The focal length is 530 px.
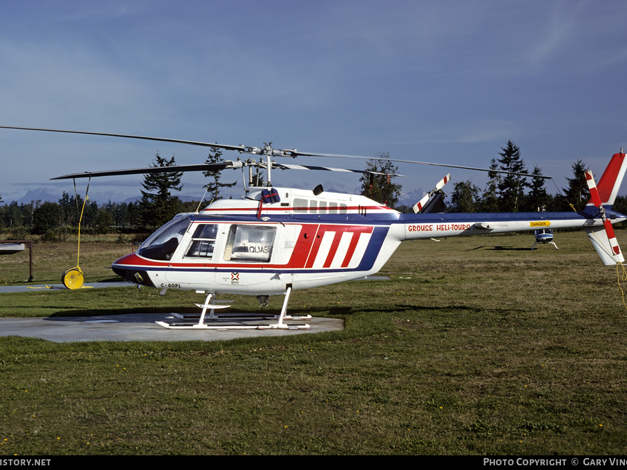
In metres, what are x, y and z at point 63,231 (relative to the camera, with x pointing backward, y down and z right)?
(-72.33, -0.55, -34.36)

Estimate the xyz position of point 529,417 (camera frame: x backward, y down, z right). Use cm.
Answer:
(-655, 227, 268)

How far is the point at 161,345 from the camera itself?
10.6 meters

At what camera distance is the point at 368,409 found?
690 centimetres

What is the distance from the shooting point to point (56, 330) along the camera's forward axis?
1209 cm

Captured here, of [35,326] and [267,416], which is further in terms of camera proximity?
[35,326]

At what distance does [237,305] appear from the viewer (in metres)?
16.9

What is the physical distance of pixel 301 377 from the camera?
8.48 m

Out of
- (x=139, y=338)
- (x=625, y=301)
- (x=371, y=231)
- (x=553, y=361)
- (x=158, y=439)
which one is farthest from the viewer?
(x=625, y=301)

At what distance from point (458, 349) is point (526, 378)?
6.82ft

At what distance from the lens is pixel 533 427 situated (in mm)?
6187

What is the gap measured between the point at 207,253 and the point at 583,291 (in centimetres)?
1386

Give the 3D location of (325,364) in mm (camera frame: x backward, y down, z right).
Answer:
(-9321, 2286, 218)

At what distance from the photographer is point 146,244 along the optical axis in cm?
1282

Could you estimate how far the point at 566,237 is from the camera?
178 feet

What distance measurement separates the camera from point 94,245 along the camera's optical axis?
57500 mm

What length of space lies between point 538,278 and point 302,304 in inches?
472

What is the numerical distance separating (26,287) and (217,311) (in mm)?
10130

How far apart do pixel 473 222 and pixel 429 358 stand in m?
5.39

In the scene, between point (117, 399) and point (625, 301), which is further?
point (625, 301)

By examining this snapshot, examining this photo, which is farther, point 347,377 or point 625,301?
point 625,301

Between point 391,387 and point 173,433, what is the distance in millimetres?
3334

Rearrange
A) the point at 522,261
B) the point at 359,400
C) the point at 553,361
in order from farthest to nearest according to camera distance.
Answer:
the point at 522,261, the point at 553,361, the point at 359,400
